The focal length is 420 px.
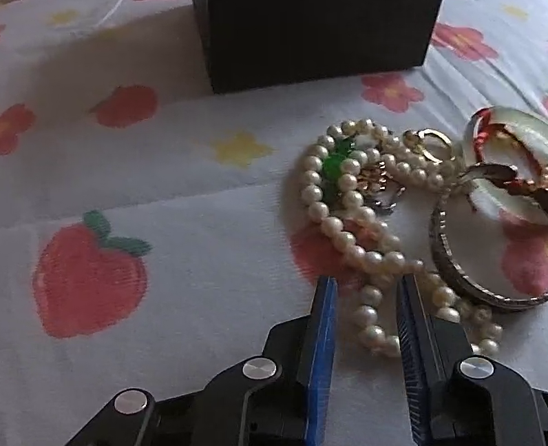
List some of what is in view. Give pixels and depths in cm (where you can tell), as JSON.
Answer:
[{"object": "strawberry sheet", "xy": [93, 265], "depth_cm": 15.1}, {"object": "pearl necklace", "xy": [369, 258]}, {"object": "black box", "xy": [314, 27], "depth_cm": 19.2}, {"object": "metal bangle", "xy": [507, 244]}]

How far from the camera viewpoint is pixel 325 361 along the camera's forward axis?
3.63 inches

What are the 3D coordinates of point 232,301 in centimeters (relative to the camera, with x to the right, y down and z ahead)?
(-1.5, 2.7, 14.3)

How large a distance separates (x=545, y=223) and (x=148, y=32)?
0.858ft

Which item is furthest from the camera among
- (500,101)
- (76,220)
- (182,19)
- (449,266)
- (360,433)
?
(182,19)

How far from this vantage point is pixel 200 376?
127 millimetres

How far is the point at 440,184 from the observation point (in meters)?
0.17

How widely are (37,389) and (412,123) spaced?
0.660ft

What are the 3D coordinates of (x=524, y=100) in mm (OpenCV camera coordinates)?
(150, -74, 216)

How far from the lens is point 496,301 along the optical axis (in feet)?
0.42

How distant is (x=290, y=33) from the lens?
19.2cm

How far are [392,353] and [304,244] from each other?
0.169 feet

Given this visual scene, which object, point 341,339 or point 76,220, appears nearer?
point 341,339

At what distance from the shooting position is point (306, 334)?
3.76 inches

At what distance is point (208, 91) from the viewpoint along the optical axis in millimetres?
214

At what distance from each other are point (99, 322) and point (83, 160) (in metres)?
0.08

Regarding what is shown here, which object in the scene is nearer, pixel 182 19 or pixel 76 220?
pixel 76 220

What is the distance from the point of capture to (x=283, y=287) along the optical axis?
0.479 ft
